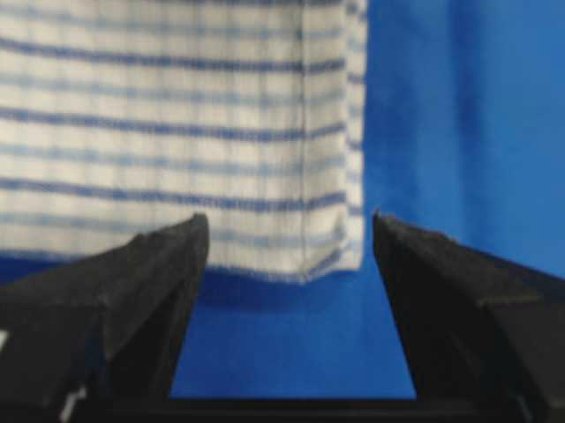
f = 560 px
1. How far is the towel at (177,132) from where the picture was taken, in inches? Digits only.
8.7
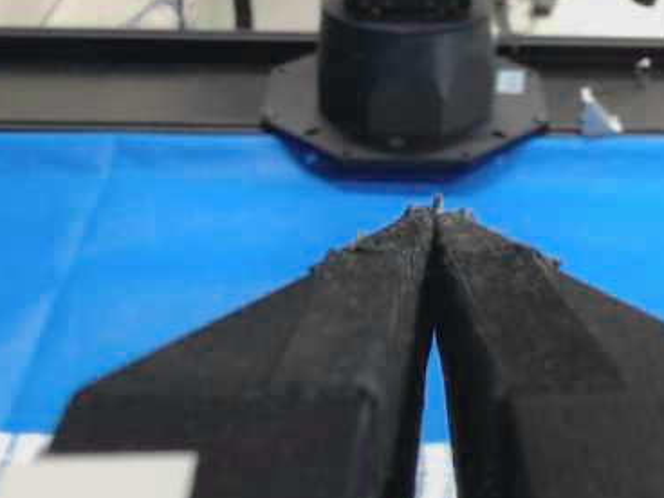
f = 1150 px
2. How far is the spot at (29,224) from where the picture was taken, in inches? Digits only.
29.3
